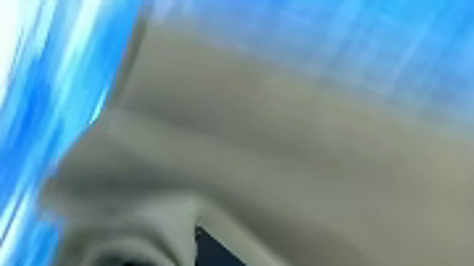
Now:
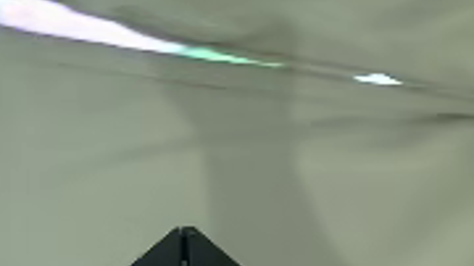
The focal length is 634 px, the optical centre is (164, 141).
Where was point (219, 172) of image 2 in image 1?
out of view
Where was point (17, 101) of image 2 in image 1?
out of view
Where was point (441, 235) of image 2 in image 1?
out of view
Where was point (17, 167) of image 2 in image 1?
out of view
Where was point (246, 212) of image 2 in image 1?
out of view
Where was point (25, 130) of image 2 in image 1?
out of view
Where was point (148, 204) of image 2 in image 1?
out of view
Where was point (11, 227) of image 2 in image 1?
out of view
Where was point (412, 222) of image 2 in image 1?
out of view
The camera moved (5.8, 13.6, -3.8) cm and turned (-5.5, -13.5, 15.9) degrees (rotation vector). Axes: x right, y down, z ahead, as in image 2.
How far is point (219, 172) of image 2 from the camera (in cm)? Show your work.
Match in image 1: out of view, so can't triangulate
Depth by eye ≈ 31.0 cm
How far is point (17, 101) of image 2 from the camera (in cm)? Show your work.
Match in image 1: out of view, so can't triangulate
Depth by eye ≈ 30.6 cm
